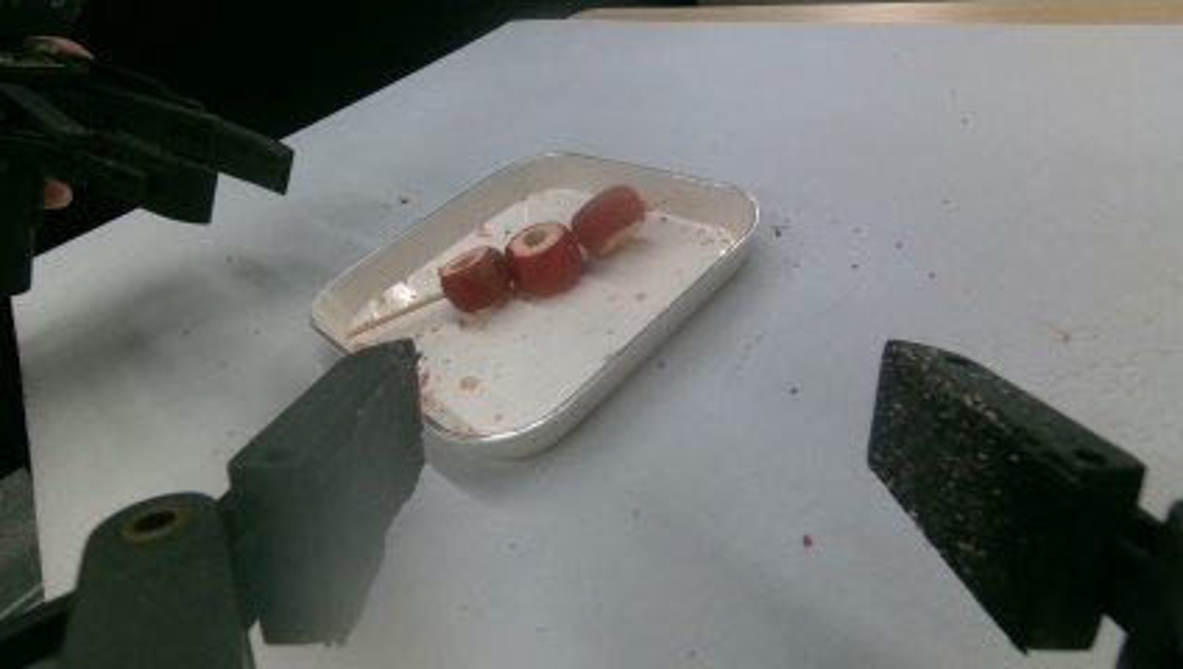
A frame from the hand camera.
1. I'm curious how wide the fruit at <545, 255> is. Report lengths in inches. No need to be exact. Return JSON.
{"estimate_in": 1}
